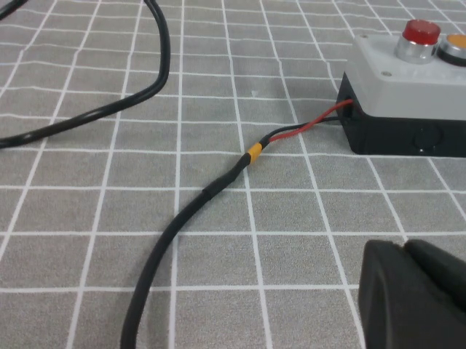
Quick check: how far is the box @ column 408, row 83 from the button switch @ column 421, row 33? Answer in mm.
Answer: About 38 mm apart.
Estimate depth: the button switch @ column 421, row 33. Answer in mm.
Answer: Roughly 305 mm from the viewpoint.
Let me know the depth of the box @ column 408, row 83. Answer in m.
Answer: 0.30 m from the camera.
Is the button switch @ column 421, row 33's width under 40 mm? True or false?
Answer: true
